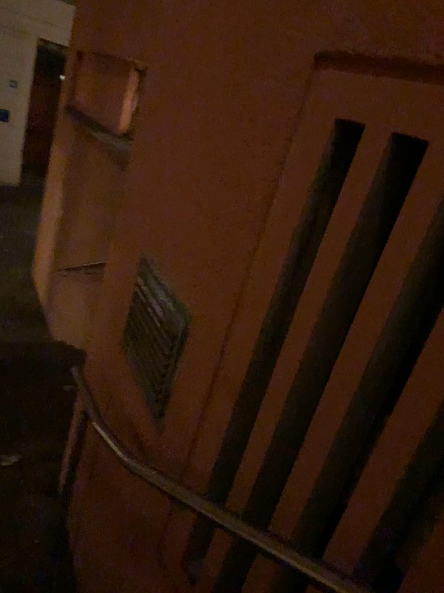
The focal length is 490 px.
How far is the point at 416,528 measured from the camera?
92cm

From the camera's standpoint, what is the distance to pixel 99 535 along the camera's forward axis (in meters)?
1.96

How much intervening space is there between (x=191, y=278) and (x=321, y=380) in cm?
47

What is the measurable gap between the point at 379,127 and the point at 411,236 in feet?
0.66

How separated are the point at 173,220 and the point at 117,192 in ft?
9.75

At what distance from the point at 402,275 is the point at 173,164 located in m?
0.99

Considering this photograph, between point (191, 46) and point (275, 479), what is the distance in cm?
127

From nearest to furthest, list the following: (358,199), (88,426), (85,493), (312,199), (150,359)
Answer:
(358,199), (312,199), (150,359), (85,493), (88,426)

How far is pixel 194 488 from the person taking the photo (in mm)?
1165

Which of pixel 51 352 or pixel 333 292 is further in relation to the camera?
pixel 51 352

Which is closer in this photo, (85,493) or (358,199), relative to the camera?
(358,199)

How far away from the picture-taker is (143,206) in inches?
72.0

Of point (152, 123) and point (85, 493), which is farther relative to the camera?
point (85, 493)

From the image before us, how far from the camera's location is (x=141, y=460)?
1533mm

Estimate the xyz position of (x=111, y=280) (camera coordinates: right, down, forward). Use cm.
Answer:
(-46, -4, 206)

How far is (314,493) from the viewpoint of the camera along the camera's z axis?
3.09 ft

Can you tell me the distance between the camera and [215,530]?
1.24 meters

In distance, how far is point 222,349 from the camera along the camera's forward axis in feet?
3.84

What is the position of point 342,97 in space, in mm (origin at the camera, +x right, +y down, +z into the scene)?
(221, -352, 896)

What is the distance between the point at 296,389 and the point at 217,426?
255 millimetres

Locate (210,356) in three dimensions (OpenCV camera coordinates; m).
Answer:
(-0.03, 0.17, 1.24)

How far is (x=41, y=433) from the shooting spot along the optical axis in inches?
112

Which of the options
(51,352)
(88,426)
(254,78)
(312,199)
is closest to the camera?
(312,199)
